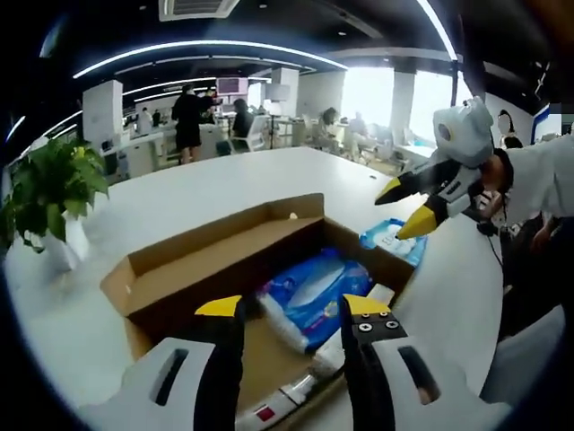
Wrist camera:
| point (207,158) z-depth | 2571 millimeters |
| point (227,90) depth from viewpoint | 2486 millimeters |
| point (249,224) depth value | 365 millimeters |
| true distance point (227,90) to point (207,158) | 1211 millimeters |
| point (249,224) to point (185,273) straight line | 182 millimeters |
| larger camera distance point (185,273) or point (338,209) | Point (338,209) |
